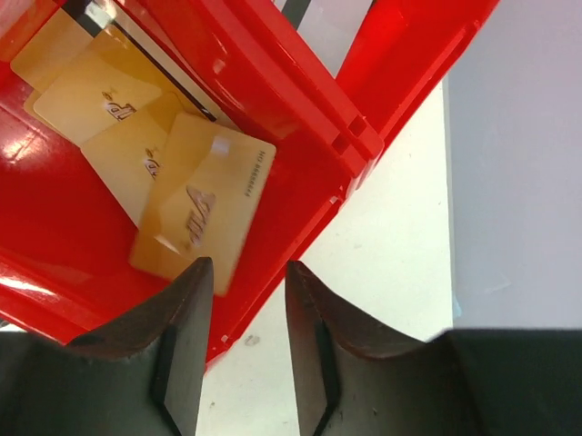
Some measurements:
Of the two, point (284, 341) and the red tray at (282, 73), which is closest to the camera? Reply in plain English.
The red tray at (282, 73), by the look of it.
Report the depth value at point (96, 50). Reply in plain English.
Its depth is about 17.1 cm.
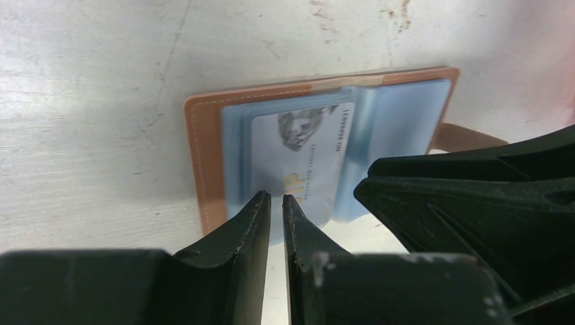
Of the two, point (281, 290) and point (350, 133), which is closest to the camera? Reply in plain English.
Point (350, 133), by the look of it.
Report the depth value at the pale card at (299, 156). Reply in plain English.
Its depth is about 14.8 cm.
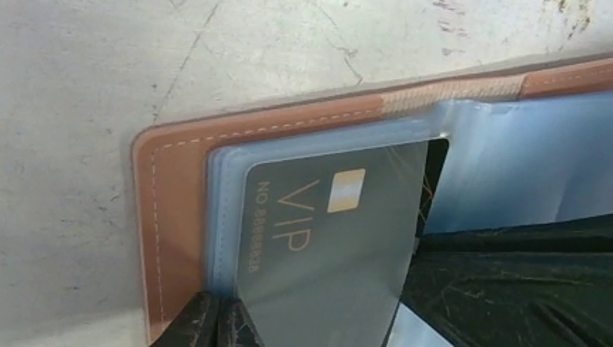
Of the two, the dark grey credit card at (322, 259) and point (364, 2), which is closest to the camera? Reply in plain English.
Point (364, 2), by the look of it.
Report the depth value at point (524, 210). Reply in plain English.
Its depth is about 18.8 cm.
